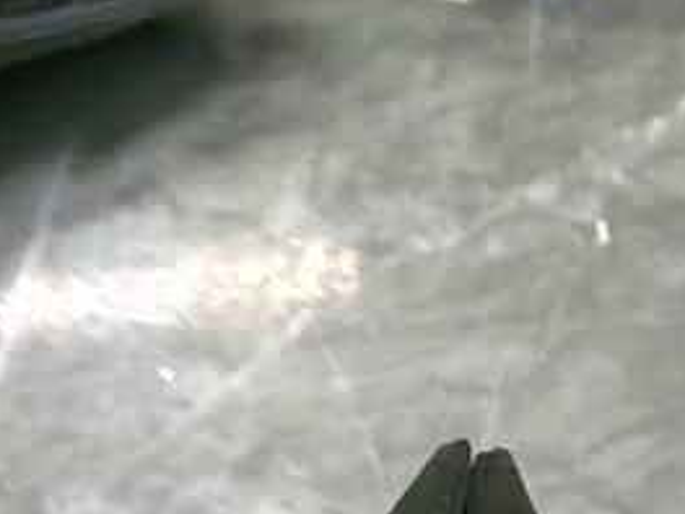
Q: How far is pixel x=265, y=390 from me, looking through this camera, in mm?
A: 293 millimeters
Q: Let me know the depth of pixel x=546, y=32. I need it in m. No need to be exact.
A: 0.28 meters
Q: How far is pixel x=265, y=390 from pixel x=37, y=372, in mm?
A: 68 millimeters
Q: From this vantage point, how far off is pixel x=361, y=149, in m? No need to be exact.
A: 0.29 meters
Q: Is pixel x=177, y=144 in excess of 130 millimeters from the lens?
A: Yep
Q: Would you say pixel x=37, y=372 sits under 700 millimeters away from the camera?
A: Yep
